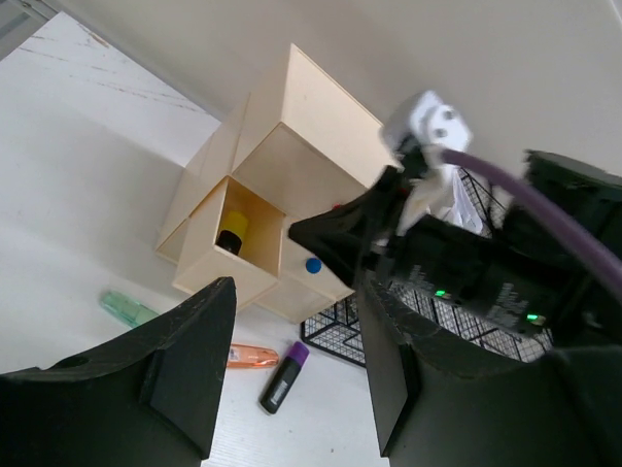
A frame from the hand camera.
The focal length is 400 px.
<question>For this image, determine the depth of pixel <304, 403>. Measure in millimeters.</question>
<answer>515 millimeters</answer>
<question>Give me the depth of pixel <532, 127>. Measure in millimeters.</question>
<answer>752 millimeters</answer>
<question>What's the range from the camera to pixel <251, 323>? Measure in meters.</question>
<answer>0.525 meters</answer>
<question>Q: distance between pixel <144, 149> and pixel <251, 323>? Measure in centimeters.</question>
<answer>27.9 centimeters</answer>
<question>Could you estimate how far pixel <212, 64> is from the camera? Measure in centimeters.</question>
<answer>67.3 centimeters</answer>
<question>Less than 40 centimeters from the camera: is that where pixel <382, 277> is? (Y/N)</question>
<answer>Y</answer>
